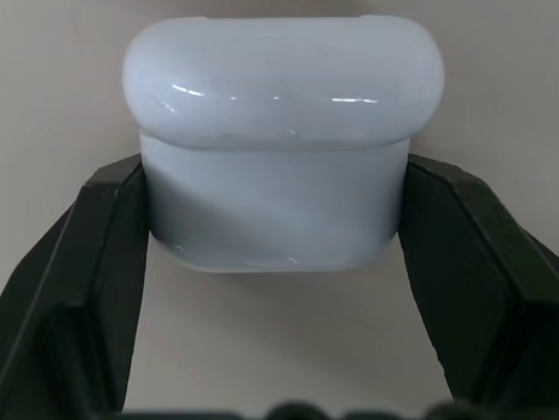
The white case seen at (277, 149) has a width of 4.6 centimetres.
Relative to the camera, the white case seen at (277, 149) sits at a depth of 7.5 centimetres.
